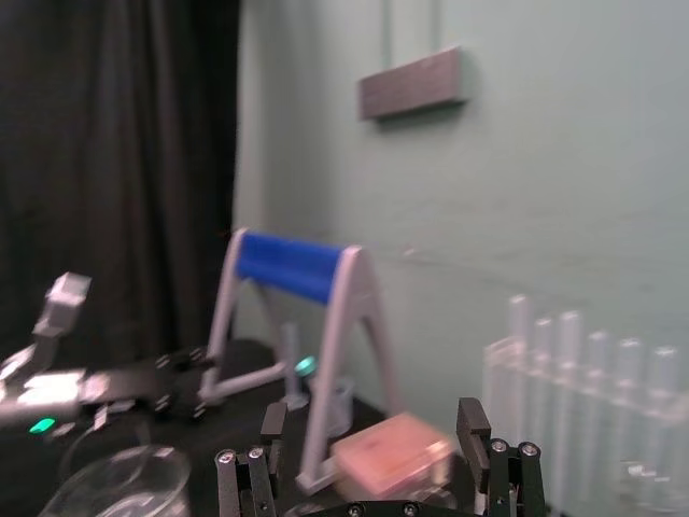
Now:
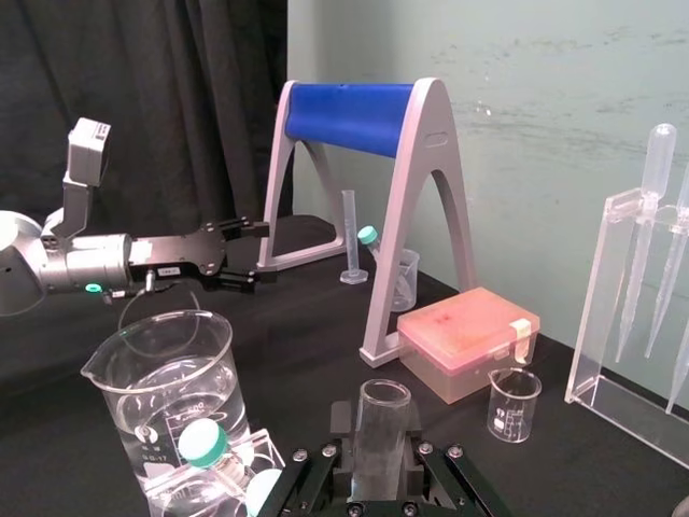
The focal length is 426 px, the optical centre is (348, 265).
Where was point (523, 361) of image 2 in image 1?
[441, 481]
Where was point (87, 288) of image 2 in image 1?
[33, 428]
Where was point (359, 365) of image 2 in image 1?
[298, 492]
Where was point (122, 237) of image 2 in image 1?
[78, 376]
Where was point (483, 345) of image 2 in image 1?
[407, 468]
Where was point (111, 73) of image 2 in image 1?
[66, 202]
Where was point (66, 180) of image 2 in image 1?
[38, 331]
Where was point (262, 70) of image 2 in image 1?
[213, 207]
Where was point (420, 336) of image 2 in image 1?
[352, 461]
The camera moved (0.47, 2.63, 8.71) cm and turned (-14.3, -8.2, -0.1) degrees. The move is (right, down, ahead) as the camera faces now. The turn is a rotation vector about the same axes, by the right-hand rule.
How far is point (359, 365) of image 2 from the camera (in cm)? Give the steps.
In image 1: (298, 492)
Lens distortion: small
With the camera's turn undone = (298, 492) rotated by (14.3, 8.2, 0.1) degrees = (361, 368)
Disparity in y = 368 − 365 = 3 px, too small to triangulate
Depth ≈ 44.8 cm
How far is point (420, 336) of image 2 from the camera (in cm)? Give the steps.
In image 1: (352, 461)
Lens distortion: small
With the camera's turn undone = (352, 461) rotated by (14.3, 8.2, 0.1) degrees = (411, 345)
Disparity in x = 411 − 420 = -9 px, too small to triangulate
Depth ≈ 40.2 cm
